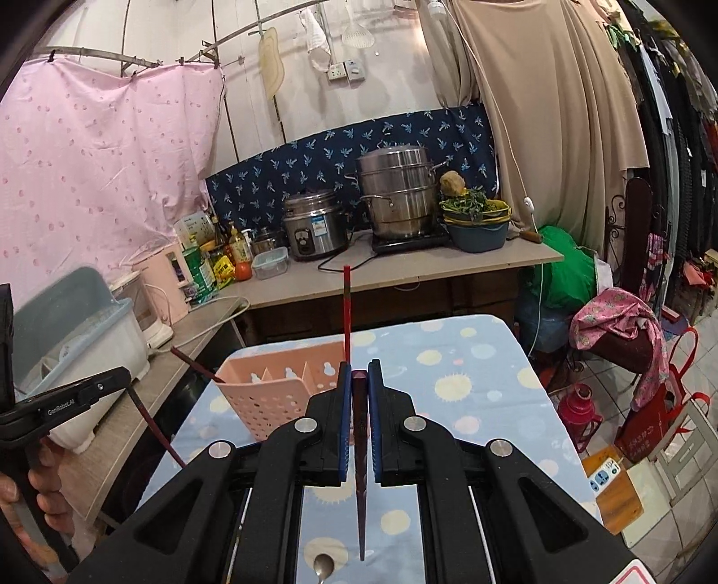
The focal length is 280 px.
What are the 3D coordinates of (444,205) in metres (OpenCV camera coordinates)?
(0.275, -0.318, 0.848)

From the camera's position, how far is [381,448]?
0.232ft

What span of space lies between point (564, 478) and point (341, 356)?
34.6 centimetres

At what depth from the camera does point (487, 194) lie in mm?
1062

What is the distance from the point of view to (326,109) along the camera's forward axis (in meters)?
1.134

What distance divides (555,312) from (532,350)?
0.229 meters

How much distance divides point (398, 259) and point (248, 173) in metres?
0.889

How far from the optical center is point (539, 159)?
913 millimetres

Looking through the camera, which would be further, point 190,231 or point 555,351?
point 190,231

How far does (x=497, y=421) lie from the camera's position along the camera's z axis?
0.337 m

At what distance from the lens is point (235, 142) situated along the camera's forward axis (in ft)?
3.962

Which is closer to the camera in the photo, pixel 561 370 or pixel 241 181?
pixel 561 370

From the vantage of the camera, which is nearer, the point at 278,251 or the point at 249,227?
the point at 278,251

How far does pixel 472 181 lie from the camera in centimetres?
106.7

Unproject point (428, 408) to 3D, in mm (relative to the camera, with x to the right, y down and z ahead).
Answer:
(104, 162, 396)

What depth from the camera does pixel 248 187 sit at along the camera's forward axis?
123.8 centimetres

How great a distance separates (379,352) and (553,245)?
845 mm
